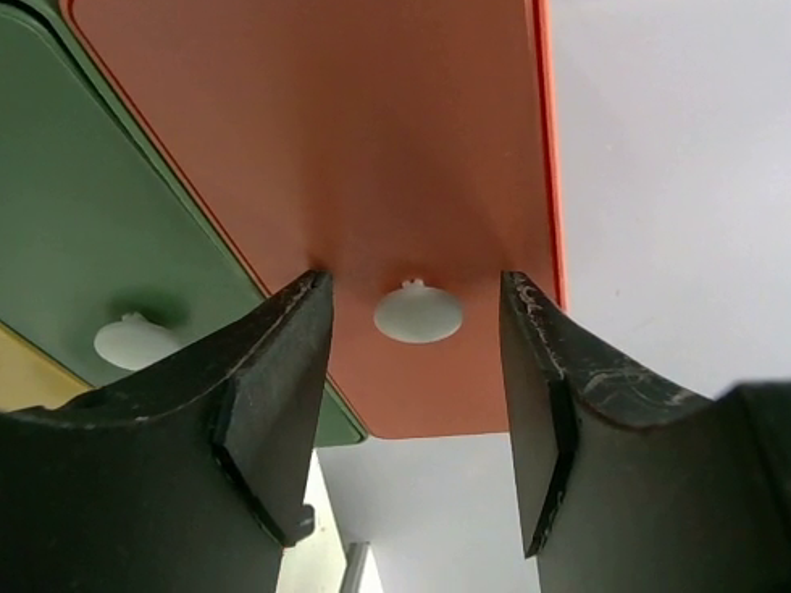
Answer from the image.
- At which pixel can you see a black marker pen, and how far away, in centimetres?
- I don't see a black marker pen.
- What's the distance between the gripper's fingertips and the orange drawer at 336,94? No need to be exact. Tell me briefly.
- Estimated at 6 centimetres.
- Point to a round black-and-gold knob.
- No round black-and-gold knob in view, so I can't say.
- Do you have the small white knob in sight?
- Yes
